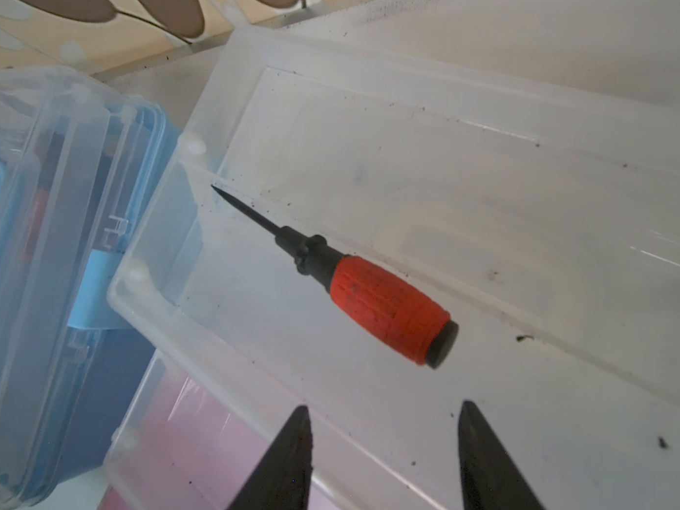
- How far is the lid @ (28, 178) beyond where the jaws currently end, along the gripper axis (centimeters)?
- 13.4 centimeters.
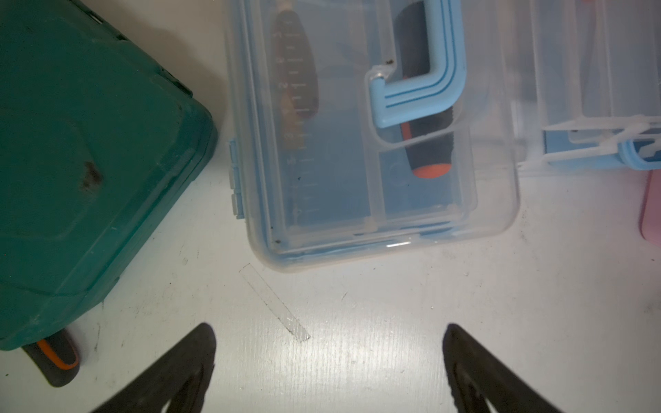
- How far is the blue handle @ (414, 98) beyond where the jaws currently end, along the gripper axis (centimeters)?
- 6.2 centimeters.
